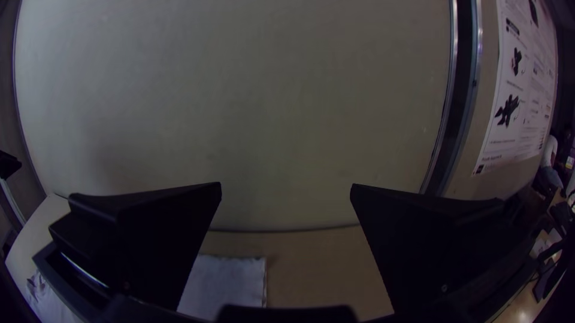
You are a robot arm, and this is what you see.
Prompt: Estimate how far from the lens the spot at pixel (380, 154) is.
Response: around 39 centimeters

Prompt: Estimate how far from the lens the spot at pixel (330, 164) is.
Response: around 39 centimeters

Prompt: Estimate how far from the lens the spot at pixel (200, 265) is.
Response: around 32 centimeters

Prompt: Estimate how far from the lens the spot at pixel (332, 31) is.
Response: around 30 centimeters

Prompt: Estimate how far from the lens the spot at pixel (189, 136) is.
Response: around 35 centimeters

